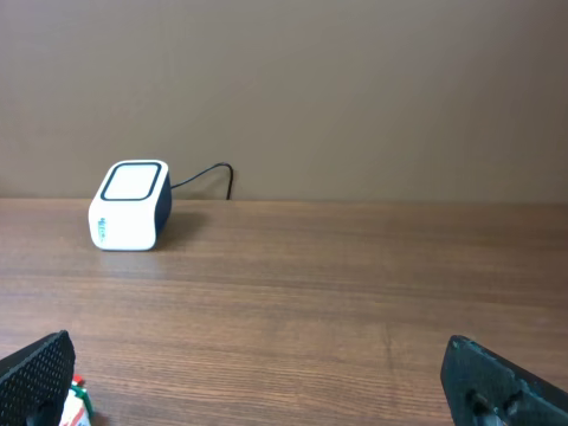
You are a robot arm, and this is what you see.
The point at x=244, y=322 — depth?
37.3 cm

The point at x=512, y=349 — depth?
34.3 cm

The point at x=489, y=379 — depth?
7.9 cm

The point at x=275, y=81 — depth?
55.7 cm

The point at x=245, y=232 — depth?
53.4 cm

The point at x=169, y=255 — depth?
48.4 cm

